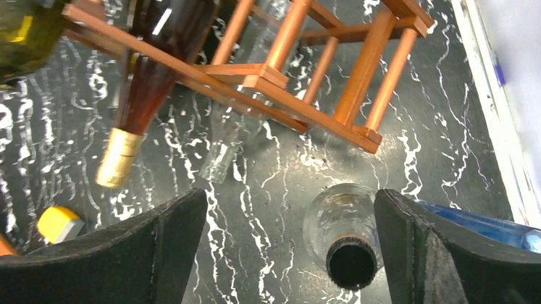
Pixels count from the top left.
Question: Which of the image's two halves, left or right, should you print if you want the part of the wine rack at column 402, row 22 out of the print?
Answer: left

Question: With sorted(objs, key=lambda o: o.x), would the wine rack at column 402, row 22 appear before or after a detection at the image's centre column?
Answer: after

